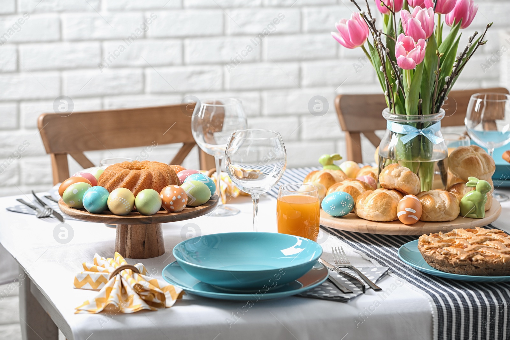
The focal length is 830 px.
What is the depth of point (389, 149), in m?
1.70
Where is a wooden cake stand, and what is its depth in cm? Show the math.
Pixel: (404, 229)
Opposite edges: (322, 224), (498, 216)
Apparent size = √((498 − 322)² + (224 − 216)²) = 176 px
True size ≈ 33.5 cm
Depth = focal length × true size / apparent size = 830 × 33.5 / 176 = 158.0 cm
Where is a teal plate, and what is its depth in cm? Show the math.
Pixel: (258, 294)
Opposite edges: (163, 278), (324, 281)
Apparent size = √((324 − 163)² + (281 − 278)²) = 161 px
True size ≈ 25.1 cm
Depth = focal length × true size / apparent size = 830 × 25.1 / 161 = 129.4 cm
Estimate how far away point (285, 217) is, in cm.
154.9
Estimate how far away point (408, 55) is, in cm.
153.0
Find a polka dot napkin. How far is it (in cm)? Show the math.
Pixel: (345, 280)
Opposite edges: (295, 295), (387, 270)
Apparent size = √((387 − 295)² + (295 − 270)²) = 95 px
True size ≈ 15.1 cm
Depth = focal length × true size / apparent size = 830 × 15.1 / 95 = 131.9 cm
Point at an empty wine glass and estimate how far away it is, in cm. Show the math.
Pixel: (218, 134)
Opposite edges: (216, 99), (220, 215)
Apparent size = √((220 − 216)² + (215 − 99)²) = 116 px
True size ≈ 25.3 cm
Depth = focal length × true size / apparent size = 830 × 25.3 / 116 = 181.0 cm
